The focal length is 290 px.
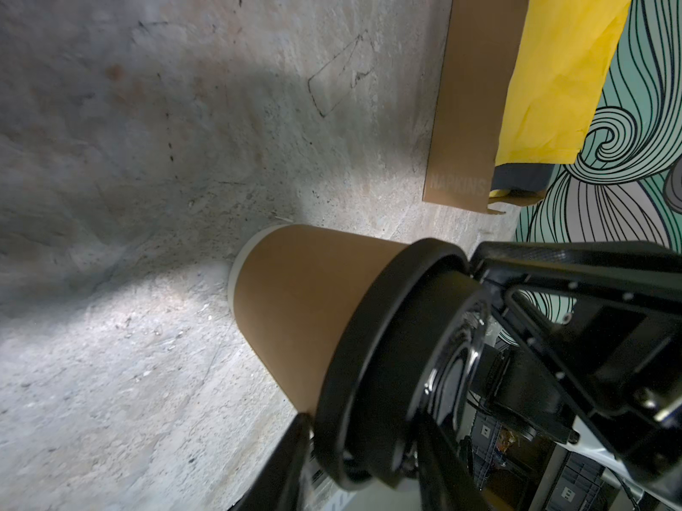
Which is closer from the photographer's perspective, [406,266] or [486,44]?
[406,266]

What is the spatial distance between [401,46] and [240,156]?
130 mm

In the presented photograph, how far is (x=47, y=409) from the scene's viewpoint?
0.359 feet

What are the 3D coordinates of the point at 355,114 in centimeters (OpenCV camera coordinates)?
(0.9, -7.9, 17.5)

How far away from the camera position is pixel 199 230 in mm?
130

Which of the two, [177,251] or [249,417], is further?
[249,417]

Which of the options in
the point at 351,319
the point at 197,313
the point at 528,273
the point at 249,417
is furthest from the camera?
the point at 249,417

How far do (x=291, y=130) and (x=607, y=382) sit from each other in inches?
6.86

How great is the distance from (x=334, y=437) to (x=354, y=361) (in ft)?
0.070

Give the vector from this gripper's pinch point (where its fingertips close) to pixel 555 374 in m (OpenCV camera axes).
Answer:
(0.084, -0.007, 0.019)

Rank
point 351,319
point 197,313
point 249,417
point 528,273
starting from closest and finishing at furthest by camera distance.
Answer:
point 351,319 → point 528,273 → point 197,313 → point 249,417

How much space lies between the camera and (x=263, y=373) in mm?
177

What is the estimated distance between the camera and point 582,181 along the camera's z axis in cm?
49.9

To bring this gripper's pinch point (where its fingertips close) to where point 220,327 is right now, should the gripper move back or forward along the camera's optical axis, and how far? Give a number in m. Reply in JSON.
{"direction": "forward", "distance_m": 0.056}

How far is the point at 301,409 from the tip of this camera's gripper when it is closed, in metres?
0.019

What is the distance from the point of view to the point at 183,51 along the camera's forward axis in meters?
0.110

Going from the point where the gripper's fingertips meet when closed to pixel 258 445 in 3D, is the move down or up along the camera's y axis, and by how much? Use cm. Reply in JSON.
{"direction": "down", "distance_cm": 6.5}

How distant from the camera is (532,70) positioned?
0.802ft

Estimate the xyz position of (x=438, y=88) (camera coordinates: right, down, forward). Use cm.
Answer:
(7.8, -12.4, 22.7)

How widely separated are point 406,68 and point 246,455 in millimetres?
261

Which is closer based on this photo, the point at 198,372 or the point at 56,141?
the point at 56,141

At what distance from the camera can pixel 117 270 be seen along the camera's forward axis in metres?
0.113

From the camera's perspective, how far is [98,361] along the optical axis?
0.382ft

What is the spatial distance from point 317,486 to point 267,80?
0.961ft

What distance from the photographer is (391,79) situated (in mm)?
189

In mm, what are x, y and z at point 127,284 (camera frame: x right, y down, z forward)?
(-83, 11, 116)

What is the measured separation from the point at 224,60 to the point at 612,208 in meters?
0.635
